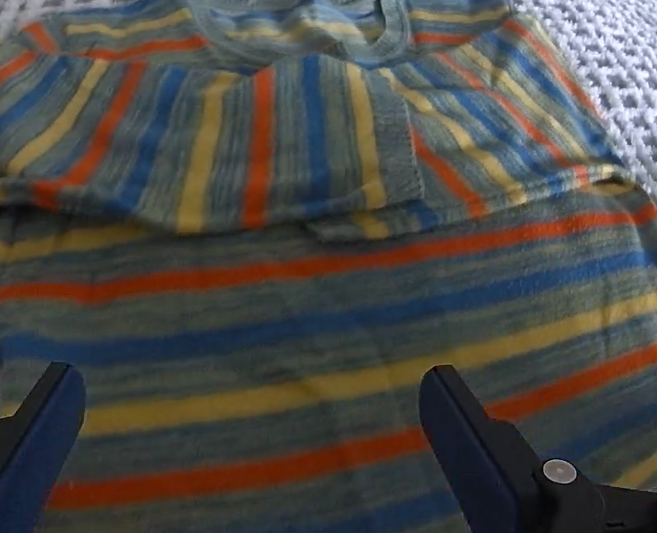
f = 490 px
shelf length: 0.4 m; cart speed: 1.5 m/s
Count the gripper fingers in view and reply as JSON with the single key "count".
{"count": 2}

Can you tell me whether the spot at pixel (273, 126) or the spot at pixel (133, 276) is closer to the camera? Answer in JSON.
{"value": "spot at pixel (133, 276)"}

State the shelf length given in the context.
The shelf length is given as 0.4 m.

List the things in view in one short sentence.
A striped garment, a white textured cloth and two dark gripper fingers are in view.

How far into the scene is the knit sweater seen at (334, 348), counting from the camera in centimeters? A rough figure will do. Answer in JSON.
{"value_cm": 18}

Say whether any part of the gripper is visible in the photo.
Yes, parts of the gripper are visible at the bottom of the photo.

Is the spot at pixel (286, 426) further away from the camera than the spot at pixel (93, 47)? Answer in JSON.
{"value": false}

